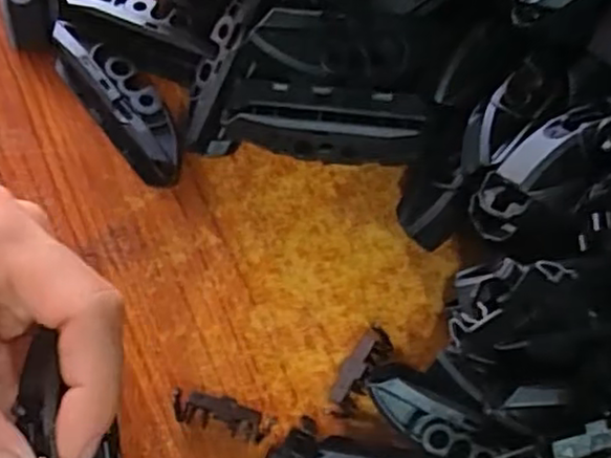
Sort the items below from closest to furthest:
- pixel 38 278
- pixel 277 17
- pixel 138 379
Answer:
pixel 38 278
pixel 277 17
pixel 138 379

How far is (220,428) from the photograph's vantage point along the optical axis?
0.25 meters

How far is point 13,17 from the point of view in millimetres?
278

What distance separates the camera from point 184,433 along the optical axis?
25.0 centimetres

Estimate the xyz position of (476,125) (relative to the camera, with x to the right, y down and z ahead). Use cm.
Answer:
(5.5, -3.3, 23.4)

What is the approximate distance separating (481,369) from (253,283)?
3.43 inches

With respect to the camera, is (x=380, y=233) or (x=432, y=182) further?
(x=380, y=233)

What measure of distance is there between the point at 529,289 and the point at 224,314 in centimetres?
11.9

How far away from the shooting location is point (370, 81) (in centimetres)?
24.9

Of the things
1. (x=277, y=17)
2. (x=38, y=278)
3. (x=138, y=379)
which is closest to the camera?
(x=38, y=278)

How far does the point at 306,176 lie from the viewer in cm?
27.7

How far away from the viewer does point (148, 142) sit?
257 millimetres

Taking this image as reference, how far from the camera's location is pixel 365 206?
276mm

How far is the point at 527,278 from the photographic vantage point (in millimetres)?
179

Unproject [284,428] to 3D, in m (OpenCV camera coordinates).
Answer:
(-0.008, 0.071, 0.251)

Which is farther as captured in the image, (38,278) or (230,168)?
(230,168)

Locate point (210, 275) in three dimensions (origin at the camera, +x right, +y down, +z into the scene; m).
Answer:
(-0.035, 0.017, 0.265)

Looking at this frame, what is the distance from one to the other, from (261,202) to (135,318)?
6.4 centimetres

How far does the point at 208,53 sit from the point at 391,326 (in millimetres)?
120

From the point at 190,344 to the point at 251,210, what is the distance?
55 mm

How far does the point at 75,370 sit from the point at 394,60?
5.77 inches

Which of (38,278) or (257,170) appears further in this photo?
(257,170)

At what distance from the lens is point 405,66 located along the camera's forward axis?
25.0 centimetres
